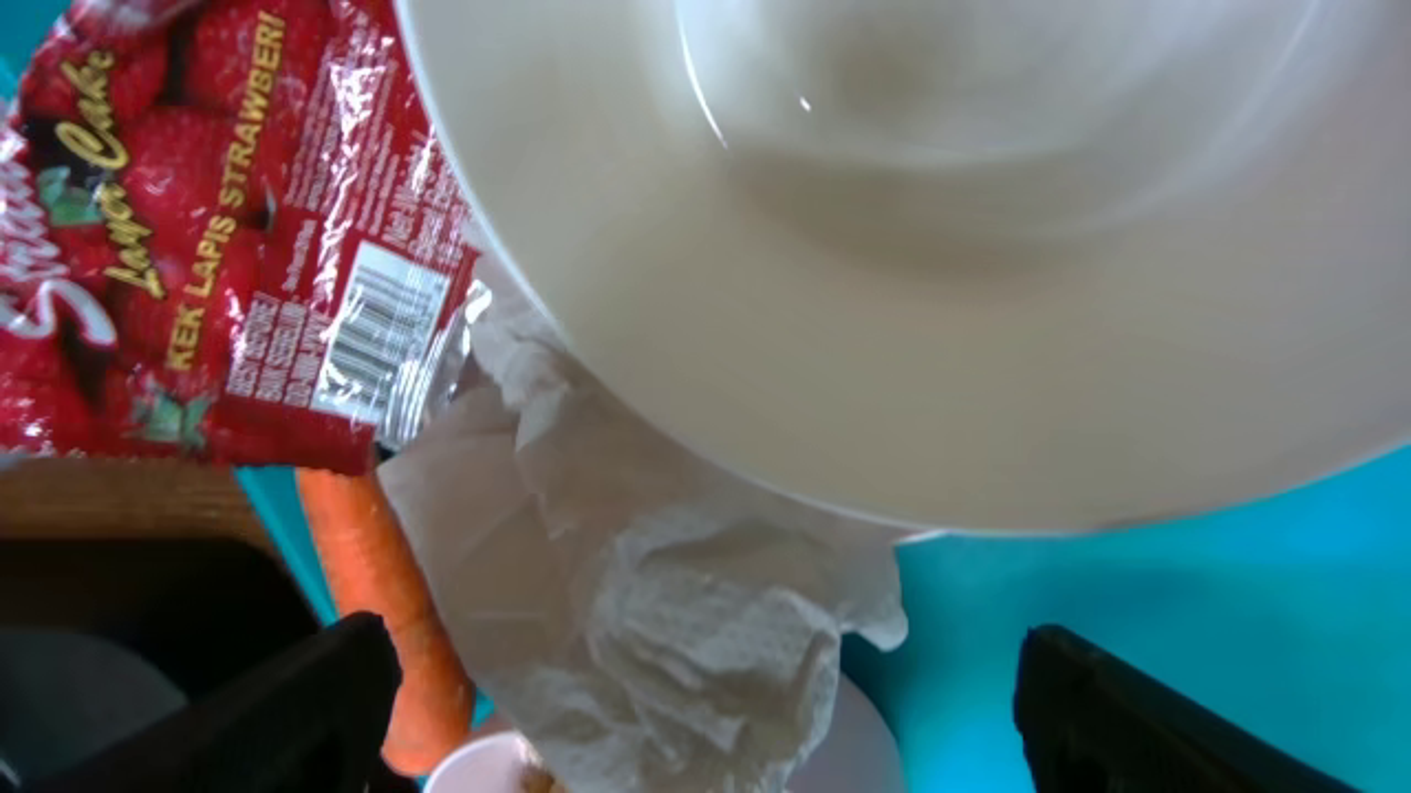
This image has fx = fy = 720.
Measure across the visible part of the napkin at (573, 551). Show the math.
Actual size ≈ 8.2 cm
Edge pixels: (413, 442), (828, 726)
Size in pixels = √((828 − 413)² + (726 − 442)²) = 503 px
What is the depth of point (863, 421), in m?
0.094
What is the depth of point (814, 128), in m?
0.111
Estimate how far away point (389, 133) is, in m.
0.119
